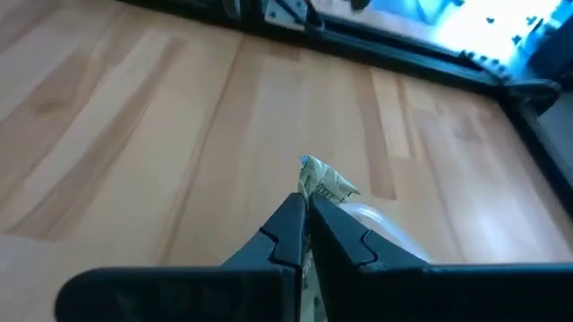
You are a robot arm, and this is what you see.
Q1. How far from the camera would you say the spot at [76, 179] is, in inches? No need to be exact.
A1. 8

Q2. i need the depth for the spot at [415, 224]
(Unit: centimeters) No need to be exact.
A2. 23

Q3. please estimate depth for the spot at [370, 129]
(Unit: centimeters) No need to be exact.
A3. 29

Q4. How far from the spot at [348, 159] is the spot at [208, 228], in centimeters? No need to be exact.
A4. 14

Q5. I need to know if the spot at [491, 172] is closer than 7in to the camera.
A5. Nope

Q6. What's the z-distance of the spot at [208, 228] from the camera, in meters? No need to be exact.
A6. 0.19

